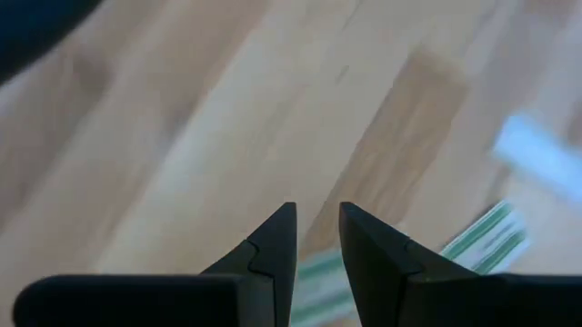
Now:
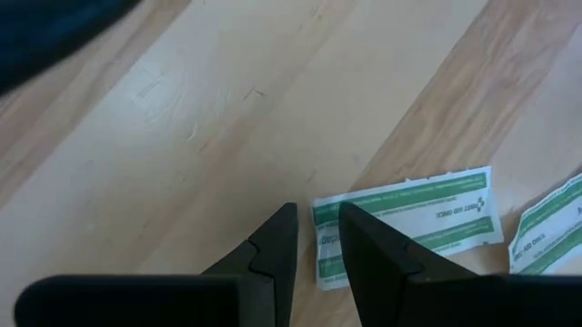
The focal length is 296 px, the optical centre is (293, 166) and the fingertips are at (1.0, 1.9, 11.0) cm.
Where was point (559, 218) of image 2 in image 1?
[466, 257]
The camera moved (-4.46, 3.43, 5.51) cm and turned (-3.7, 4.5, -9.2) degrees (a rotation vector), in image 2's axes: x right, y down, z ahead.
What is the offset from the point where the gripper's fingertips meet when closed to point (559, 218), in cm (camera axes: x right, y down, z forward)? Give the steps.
In image 1: (466, 257)
Lens distortion: small
Without the rotation = (466, 257) rotated by (3.7, -4.5, 9.2) degrees = (419, 256)
Disparity in x = 419 − 559 = -140 px
Pixels from centre = 419 − 293 = 126 px
Depth = (focal length × move right − pixels from centre × move ahead) / disparity = (296 × (-4.46) − 126 × 5.51) / (-140) = (-1320.16 − 694.26) / (-140) = -2014.42 / (-140) = 14.4 cm
Right of the camera ≈ 13.2 cm
Down from the camera ≈ 2.6 cm
Offset = (right, down, depth) − fingertips = (13.2, 2.6, 14.4) − (1.0, 1.9, 11.0) = (12.2, 0.7, 3.4) cm
Between the fingers? no
